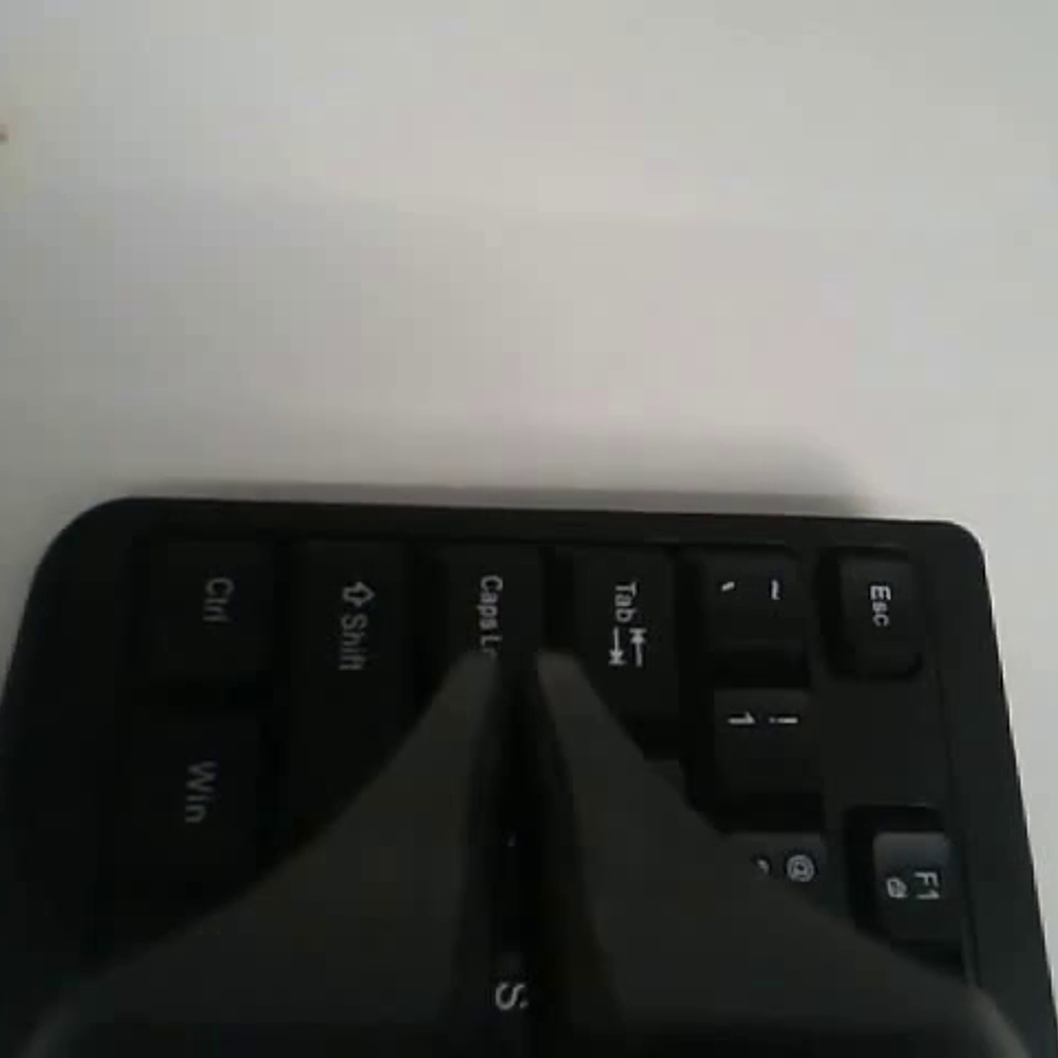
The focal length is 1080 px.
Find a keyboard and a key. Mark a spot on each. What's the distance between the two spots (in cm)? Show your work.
Keyboard: pixel (225, 662), depth: about 14.4 cm
Key: pixel (353, 704), depth: about 14.4 cm
Gap in the image plane: about 1.8 cm
Depth gap = 14.4 - 14.4 = 0.0 cm
Total distance = sqrt(gap in the image plane^2 + depth gap^2) = sqrt(1.8^2 + 0.0^2) = 1.8 cm
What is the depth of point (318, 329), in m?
0.183
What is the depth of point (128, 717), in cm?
14.3
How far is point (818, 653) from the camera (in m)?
0.156
